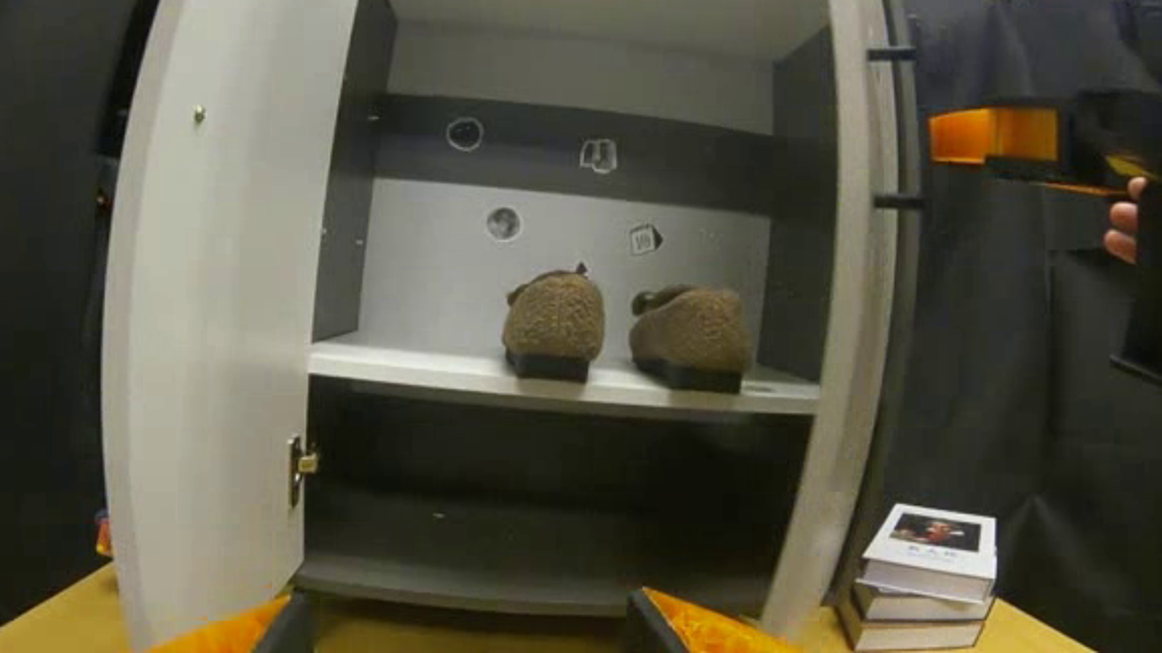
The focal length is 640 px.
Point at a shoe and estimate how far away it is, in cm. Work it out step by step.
Pixel: (554, 307)
Edge pixels: (504, 323), (603, 323)
Apparent size = 603 - 504 = 99 px
Real size ≈ 7.4 cm
Depth = focal length * real size / apparent size = 640 * 7.4 / 99 = 47.8 cm
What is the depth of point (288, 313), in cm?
45.2
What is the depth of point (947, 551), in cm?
54.8
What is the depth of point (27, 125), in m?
0.737
